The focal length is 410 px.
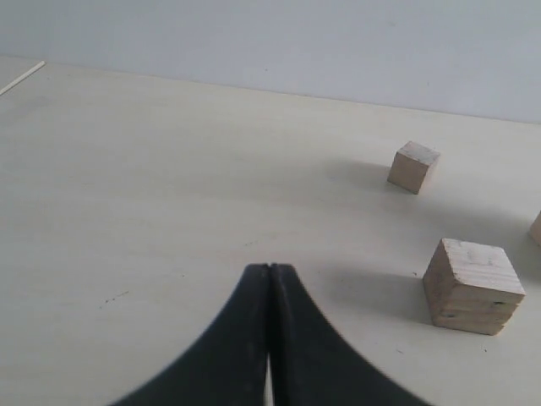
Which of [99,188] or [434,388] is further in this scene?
[99,188]

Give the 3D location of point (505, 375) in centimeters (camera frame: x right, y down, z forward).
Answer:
(16.9, 13.7, 30.1)

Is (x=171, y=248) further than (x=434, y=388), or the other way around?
(x=171, y=248)

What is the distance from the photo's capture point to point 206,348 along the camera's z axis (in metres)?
0.07

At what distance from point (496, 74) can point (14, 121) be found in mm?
672

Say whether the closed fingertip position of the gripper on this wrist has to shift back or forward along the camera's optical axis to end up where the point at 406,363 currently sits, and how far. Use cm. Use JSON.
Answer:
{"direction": "forward", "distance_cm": 18.1}

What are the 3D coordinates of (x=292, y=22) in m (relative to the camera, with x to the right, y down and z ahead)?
(0.034, -0.235, 0.609)

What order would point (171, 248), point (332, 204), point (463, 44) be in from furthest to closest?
point (463, 44)
point (332, 204)
point (171, 248)

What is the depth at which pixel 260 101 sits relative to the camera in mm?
641

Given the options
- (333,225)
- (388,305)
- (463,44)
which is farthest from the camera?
(463,44)

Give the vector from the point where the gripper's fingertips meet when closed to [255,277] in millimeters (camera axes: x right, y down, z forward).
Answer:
(-5, -8, -14)

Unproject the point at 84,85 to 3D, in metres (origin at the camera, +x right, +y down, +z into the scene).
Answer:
(-0.272, -0.146, 0.621)

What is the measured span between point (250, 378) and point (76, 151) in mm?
470

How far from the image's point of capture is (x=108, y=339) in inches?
11.49

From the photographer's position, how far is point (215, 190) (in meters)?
0.44

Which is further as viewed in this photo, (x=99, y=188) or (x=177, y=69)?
(x=177, y=69)

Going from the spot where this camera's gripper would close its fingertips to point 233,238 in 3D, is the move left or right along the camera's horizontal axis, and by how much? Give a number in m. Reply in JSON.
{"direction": "left", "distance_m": 0.034}

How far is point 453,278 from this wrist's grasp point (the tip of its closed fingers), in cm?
23.4

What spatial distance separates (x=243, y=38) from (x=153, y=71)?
157 mm

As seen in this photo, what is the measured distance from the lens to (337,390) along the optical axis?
0.204ft

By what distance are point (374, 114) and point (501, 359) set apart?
1.341 feet

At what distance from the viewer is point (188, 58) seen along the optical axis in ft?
2.14

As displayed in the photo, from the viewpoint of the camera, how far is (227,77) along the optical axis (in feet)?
2.19

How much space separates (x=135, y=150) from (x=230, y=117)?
0.15 metres

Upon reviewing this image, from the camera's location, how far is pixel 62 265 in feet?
1.12

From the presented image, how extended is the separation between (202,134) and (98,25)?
0.26 meters

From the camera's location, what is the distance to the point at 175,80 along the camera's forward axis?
672 mm
